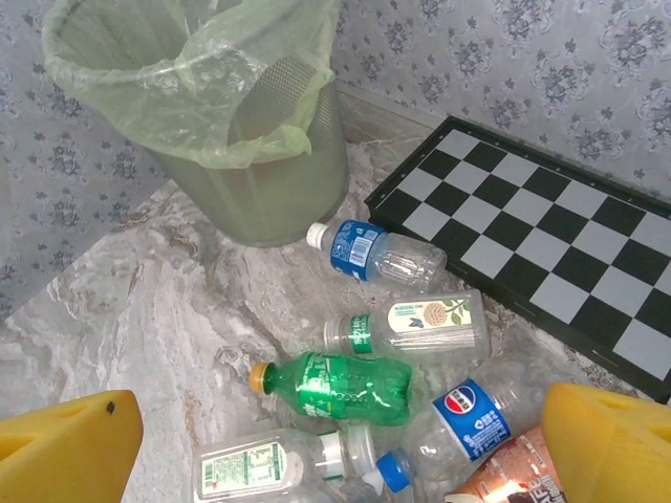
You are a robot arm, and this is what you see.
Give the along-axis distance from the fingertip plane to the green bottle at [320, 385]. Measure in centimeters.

Along where the gripper points, the separation between its tips and the green bottle at [320, 385] is 22.0 cm.

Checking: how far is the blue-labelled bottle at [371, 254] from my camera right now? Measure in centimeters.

In camera coordinates, the blue-labelled bottle at [371, 254] has a depth of 44.2 cm.

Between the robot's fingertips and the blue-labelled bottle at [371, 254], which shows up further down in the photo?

In the photo, the robot's fingertips appear further down.

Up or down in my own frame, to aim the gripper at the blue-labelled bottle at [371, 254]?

In gripper coordinates, pointing straight at the blue-labelled bottle at [371, 254] requires the gripper to move down.

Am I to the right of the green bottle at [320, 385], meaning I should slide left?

yes

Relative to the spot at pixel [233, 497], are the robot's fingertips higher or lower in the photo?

The robot's fingertips are higher in the photo.

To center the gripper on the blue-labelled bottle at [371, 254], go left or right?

Relative to the gripper, the blue-labelled bottle at [371, 254] is on the right.

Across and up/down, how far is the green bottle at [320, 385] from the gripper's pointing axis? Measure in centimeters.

Aligning the claw with the green bottle at [320, 385] in the gripper frame takes 1.6 cm to the left and 20.0 cm down.

